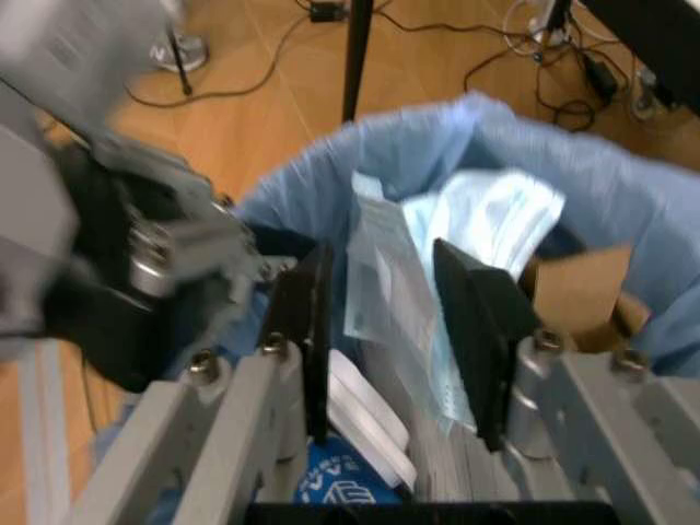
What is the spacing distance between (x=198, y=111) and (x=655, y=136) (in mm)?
1485

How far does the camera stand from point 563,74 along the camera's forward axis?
1194mm

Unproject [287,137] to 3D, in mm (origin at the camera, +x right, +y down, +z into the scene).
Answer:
(-186, -309, 1155)

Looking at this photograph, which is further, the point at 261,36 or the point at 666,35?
the point at 261,36

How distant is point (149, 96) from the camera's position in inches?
48.98

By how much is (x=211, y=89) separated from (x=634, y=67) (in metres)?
1.463

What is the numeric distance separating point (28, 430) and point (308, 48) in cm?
120.0

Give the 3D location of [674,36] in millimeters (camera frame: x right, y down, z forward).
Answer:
(209, -107, 221)

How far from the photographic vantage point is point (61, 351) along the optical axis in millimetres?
975

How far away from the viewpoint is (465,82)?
3.939 ft

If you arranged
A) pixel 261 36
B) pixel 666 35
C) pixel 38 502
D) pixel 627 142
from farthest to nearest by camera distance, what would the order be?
pixel 261 36 → pixel 627 142 → pixel 38 502 → pixel 666 35

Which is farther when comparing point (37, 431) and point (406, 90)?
point (406, 90)

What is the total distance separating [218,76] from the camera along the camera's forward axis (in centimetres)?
126.4

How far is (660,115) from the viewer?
1.117m

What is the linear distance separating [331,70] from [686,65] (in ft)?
3.725

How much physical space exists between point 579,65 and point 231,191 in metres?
1.218

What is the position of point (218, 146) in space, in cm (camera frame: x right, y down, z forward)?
(-41.1, -28.9, 115.7)

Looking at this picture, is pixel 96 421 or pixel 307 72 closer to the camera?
pixel 96 421

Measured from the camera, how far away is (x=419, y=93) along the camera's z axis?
1192 millimetres

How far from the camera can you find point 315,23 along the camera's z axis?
1335mm

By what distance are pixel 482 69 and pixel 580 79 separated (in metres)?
0.325

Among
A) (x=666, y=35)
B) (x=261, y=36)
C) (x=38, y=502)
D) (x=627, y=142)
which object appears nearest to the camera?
(x=666, y=35)

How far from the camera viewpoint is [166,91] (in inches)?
49.31
